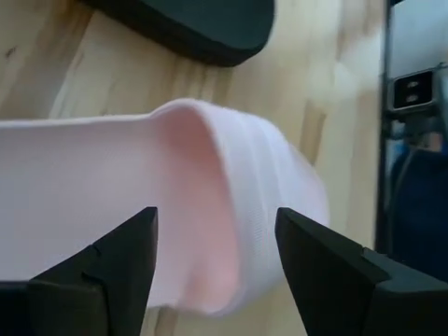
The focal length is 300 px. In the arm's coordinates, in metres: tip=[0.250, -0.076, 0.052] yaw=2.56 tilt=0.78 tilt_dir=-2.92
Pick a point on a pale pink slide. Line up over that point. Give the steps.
Pale pink slide: pixel (16, 189)
Going straight down, the gripper lands at: (132, 224)
Error right in the picture ≈ -0.062 m
Error up in the picture ≈ 0.016 m
Picture right, in the arm's axes = (cos(yaw), sin(yaw)) = (cos(2.56), sin(2.56)) = (-0.836, 0.549)
Picture up, in the arm's axes = (-sin(yaw), cos(yaw)) = (-0.549, -0.836)
Move = error right * picture right + error up * picture up = -0.062 * (-0.836, 0.549) + 0.016 * (-0.549, -0.836) = (0.043, -0.047) m
Goal = tip + move = (0.250, -0.076) + (0.043, -0.047) = (0.293, -0.123) m
Length of the move = sqrt(0.043^2 + (-0.047)^2) = 0.064 m
Lined up before the move (within 0.02 m)? 0.064 >= 0.02, so no
